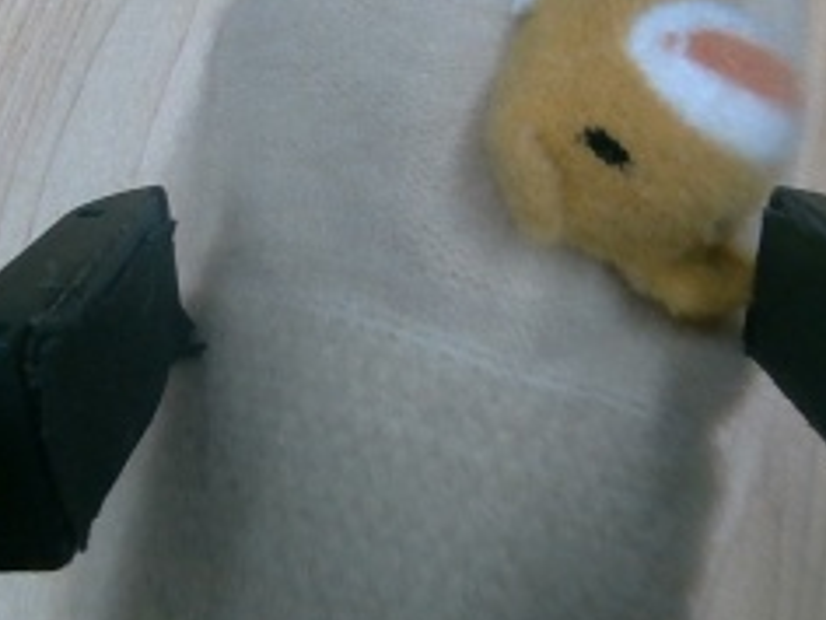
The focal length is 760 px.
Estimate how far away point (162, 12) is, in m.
0.145
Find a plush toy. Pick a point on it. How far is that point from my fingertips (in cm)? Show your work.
Where the fingertips would meet: at (446, 216), depth ≈ 10.8 cm
Plush toy: at (645, 96), depth ≈ 8.4 cm
Forward = object depth − fingertip depth = 8.4 − 10.8 = -2.4 cm
Right of the fingertips ≈ 2.1 cm
Down from the fingertips ≈ -1.2 cm
Straight-line distance = √(forward² + right² + down²) = √((-2.4)² + 2.1² + (-1.2)²) = 3.4 cm
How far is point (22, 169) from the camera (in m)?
0.135
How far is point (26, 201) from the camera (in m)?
0.134
